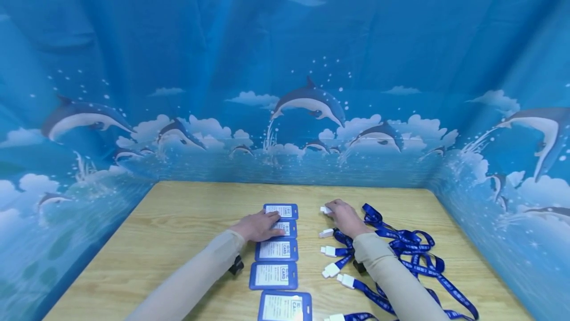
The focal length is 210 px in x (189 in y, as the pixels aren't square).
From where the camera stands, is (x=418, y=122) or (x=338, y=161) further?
(x=338, y=161)

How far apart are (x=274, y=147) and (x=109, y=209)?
1.684ft

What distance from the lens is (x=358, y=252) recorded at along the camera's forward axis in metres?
0.468

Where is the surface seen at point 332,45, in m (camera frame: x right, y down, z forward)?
(0.098, -0.268, 0.442)

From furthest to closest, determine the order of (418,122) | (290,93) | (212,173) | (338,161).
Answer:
(212,173) → (338,161) → (418,122) → (290,93)

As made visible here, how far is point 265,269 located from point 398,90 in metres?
0.576

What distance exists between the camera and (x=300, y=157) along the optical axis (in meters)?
0.672

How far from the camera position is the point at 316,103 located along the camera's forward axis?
1.752ft

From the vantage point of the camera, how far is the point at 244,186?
2.497ft

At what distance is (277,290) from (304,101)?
0.494 m

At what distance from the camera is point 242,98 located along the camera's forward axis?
52.7cm

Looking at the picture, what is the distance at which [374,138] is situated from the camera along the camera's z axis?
606 millimetres

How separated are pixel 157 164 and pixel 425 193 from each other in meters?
0.940

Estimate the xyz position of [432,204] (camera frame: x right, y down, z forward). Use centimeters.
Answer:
(49.5, 16.1, 71.2)

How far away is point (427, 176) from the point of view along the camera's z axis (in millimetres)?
726

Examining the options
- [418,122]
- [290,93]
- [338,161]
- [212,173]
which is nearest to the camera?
[290,93]

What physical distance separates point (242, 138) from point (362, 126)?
341 millimetres

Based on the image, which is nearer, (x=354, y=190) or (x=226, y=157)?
(x=226, y=157)

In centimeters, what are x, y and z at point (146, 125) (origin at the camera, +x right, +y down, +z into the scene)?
(-38.4, -10.7, 58.4)

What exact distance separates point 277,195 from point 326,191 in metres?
0.180

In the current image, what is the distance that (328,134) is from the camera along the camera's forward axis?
0.600 metres

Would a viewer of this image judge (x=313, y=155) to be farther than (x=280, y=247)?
Yes

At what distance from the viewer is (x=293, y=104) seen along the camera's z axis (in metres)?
0.537
